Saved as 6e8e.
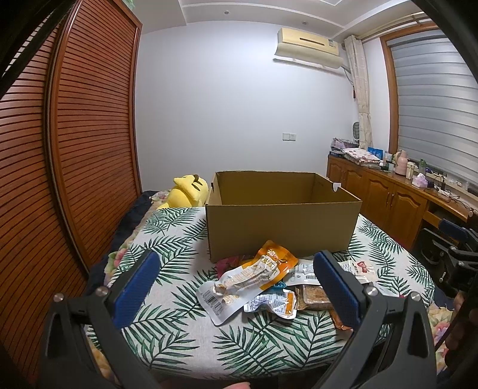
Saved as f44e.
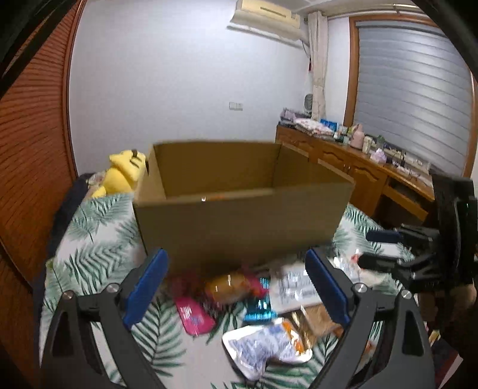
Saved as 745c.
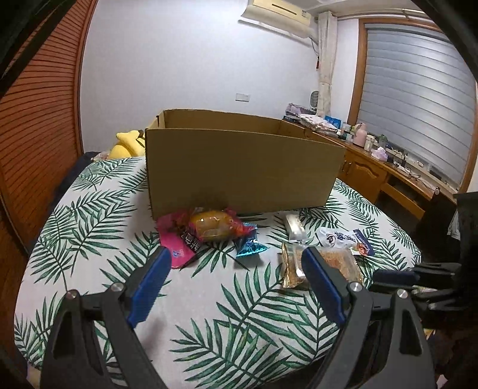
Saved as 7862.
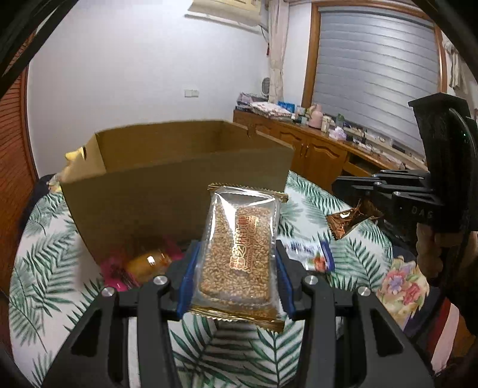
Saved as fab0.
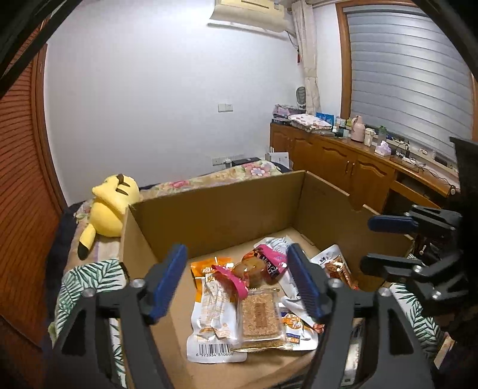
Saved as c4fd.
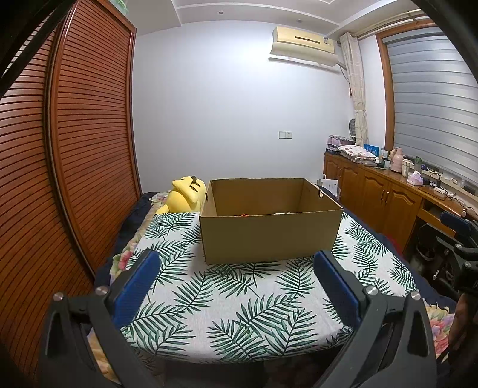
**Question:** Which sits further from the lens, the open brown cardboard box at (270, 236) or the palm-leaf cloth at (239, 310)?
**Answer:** The open brown cardboard box

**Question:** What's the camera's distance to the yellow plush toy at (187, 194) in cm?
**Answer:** 107.4 centimeters

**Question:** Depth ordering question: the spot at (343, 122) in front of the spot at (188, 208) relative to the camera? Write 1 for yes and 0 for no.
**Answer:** 0

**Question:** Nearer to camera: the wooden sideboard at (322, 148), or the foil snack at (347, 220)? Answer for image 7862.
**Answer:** The foil snack

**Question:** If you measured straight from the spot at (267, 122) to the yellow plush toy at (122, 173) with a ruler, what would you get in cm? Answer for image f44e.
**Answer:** 190.4 centimeters

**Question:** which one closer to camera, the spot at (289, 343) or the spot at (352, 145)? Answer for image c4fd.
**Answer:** The spot at (289, 343)

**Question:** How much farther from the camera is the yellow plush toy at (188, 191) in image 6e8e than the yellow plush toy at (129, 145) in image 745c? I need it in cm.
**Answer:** 25.4 centimeters

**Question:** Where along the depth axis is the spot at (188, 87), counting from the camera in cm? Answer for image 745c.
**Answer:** 166.1 centimeters

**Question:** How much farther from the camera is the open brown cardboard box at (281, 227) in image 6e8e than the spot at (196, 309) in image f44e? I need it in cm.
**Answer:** 13.4 centimeters

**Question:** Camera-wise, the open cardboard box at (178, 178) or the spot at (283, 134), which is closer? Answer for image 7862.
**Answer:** The open cardboard box at (178, 178)

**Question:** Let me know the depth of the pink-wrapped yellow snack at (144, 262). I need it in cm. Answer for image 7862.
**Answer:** 16.6 centimeters

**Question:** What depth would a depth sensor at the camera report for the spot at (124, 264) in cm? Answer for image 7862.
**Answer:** 17.9 centimeters

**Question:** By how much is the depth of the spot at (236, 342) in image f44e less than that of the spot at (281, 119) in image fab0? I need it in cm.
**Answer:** 180.2 centimeters

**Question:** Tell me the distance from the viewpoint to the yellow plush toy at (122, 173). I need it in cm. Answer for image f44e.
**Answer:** 75.9 centimeters

